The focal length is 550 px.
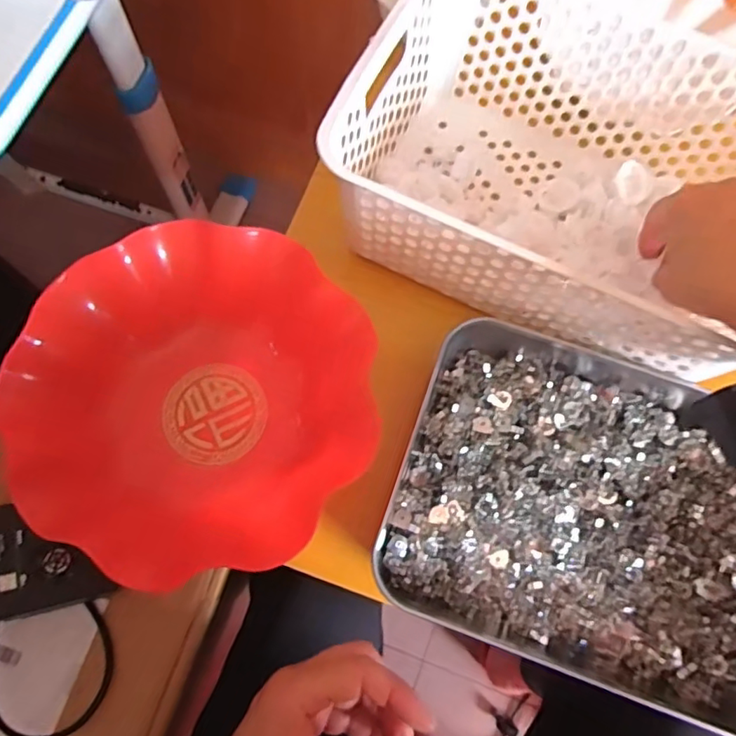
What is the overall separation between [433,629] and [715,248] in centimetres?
69.3

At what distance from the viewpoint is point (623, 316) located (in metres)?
0.348

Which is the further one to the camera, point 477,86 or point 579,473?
point 477,86

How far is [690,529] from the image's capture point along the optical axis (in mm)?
371

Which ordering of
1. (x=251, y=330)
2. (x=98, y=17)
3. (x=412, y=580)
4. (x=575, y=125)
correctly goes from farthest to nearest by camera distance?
(x=98, y=17), (x=575, y=125), (x=251, y=330), (x=412, y=580)

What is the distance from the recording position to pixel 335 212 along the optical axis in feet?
1.470

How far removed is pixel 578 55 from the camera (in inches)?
16.41

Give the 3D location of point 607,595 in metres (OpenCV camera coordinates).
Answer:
(0.158, 0.150, 0.362)

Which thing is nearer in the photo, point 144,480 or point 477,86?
point 144,480

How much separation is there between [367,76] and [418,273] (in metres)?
0.132

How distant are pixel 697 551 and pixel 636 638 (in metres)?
0.070

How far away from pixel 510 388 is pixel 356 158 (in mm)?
194

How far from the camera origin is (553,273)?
1.076 feet

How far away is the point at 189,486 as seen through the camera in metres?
0.370

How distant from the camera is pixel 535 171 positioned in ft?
1.556

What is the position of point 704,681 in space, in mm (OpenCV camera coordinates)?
(210, 196, 342)

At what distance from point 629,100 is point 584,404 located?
0.774ft

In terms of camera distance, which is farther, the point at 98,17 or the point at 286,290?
the point at 98,17

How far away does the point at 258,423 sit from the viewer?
39.4 centimetres

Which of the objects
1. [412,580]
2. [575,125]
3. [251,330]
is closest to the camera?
[412,580]

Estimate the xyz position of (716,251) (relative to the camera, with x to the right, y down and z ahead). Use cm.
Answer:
(18.9, -6.3, 30.9)

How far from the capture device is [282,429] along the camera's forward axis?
38.6 centimetres

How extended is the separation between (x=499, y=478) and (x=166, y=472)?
0.227m
